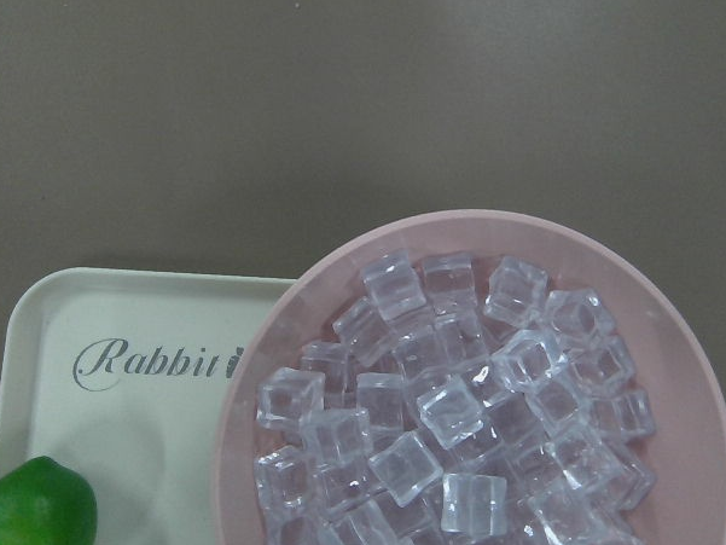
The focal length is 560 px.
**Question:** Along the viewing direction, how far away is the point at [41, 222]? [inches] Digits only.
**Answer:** 12.0

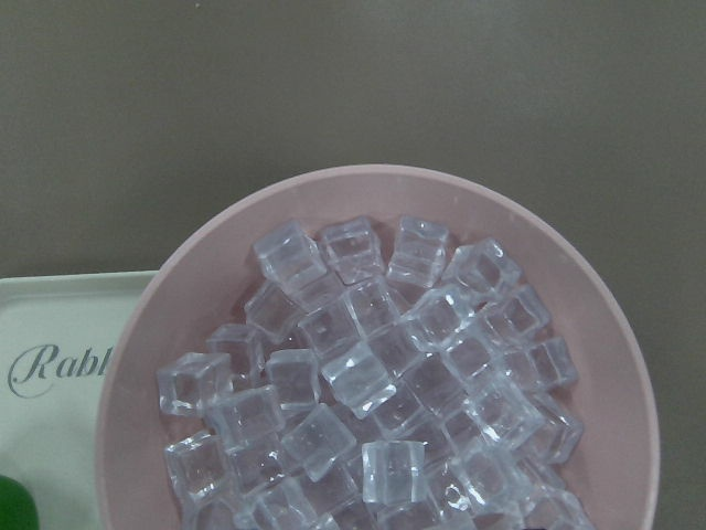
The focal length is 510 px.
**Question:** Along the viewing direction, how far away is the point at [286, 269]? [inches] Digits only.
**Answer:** 8.9

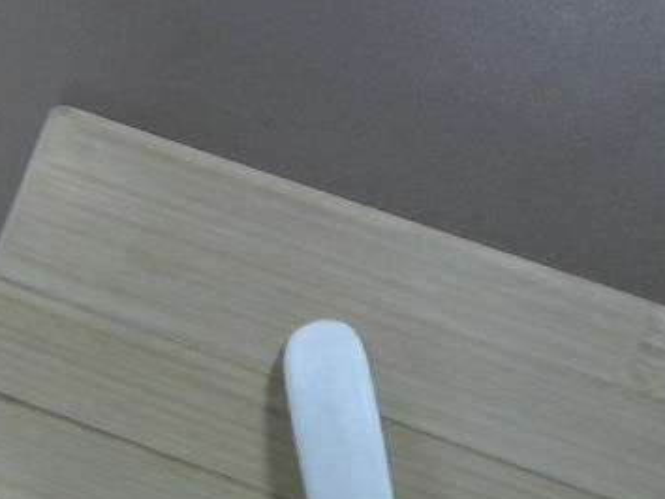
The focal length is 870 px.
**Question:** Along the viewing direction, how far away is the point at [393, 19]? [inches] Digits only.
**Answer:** 8.3

